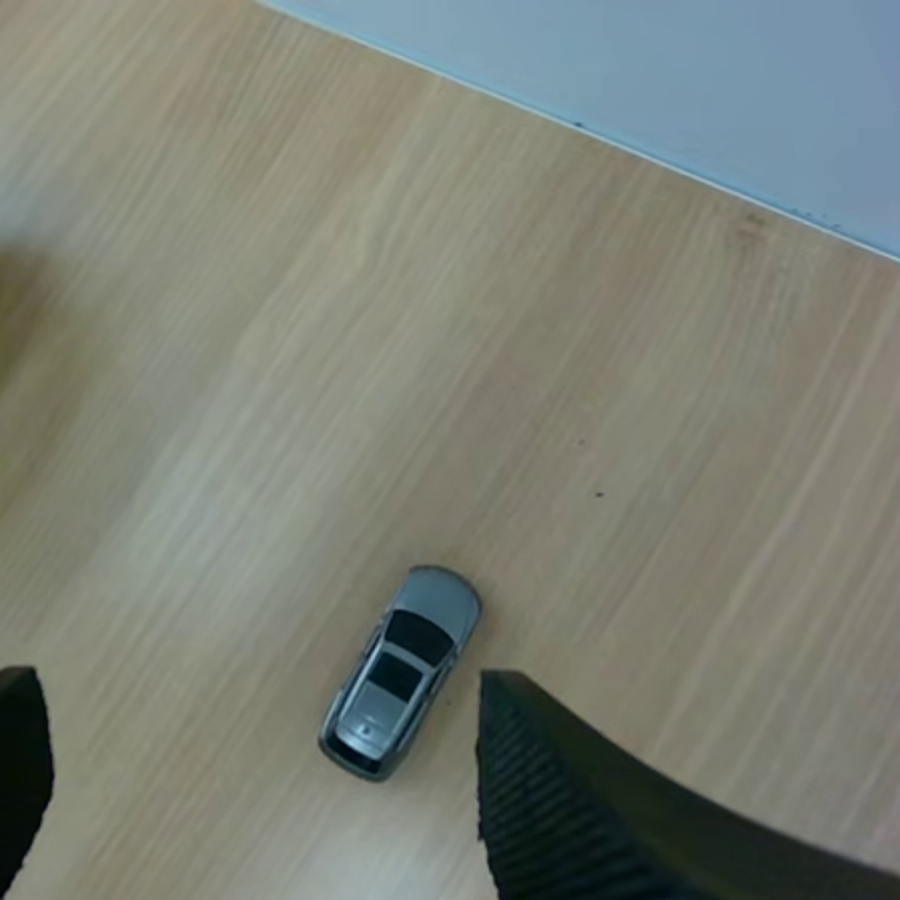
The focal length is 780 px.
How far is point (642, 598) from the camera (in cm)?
24.1
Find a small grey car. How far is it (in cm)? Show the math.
Position in the image: (413, 650)
Edges: (345, 768), (454, 574)
Apparent size = sqrt((454 - 345)^2 + (768 - 574)^2) = 223 px
Real size ≈ 6.6 cm
Depth = focal length * real size / apparent size = 780 * 6.6 / 223 = 23.1 cm
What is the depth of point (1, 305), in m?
0.31
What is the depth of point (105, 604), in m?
0.27
